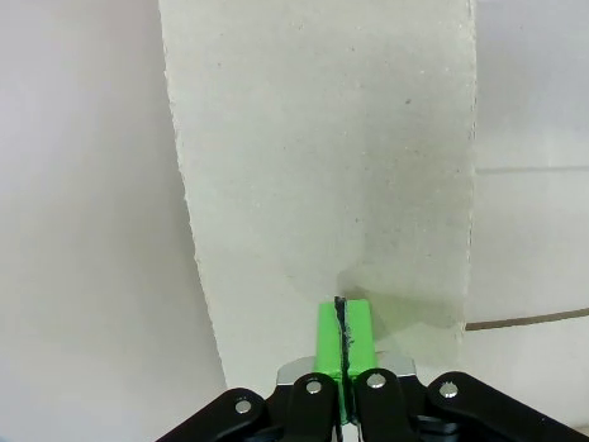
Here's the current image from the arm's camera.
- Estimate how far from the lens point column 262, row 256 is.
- That's 6.4 in.
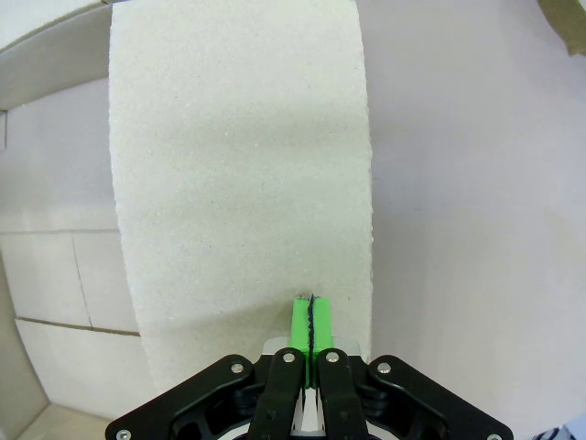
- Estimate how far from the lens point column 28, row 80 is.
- That's 7.0 in.
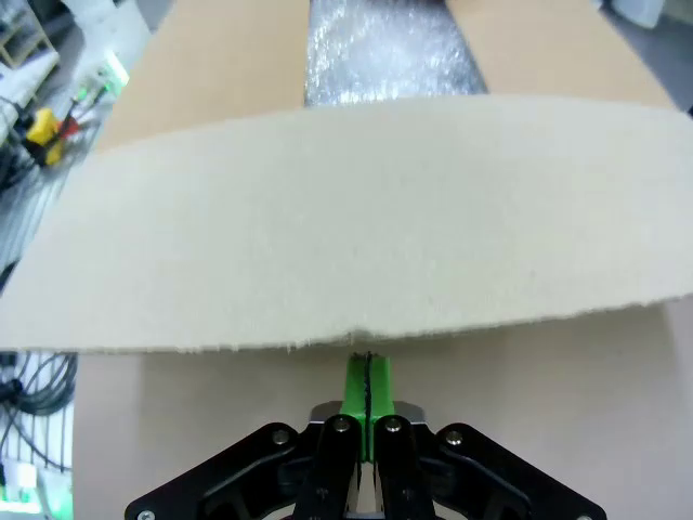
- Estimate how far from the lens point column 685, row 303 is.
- That's 8.4 in.
